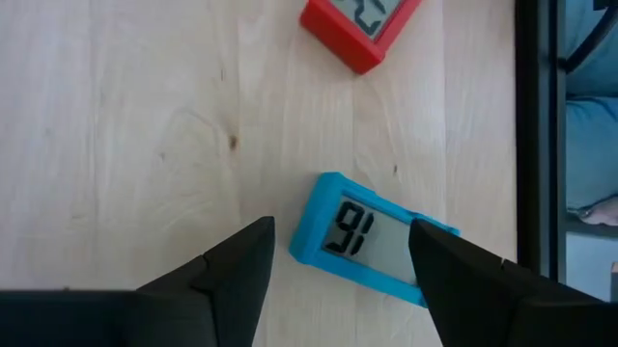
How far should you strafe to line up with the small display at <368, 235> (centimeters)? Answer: right by 1.2
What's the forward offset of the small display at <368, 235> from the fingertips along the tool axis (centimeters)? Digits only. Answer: 1.3
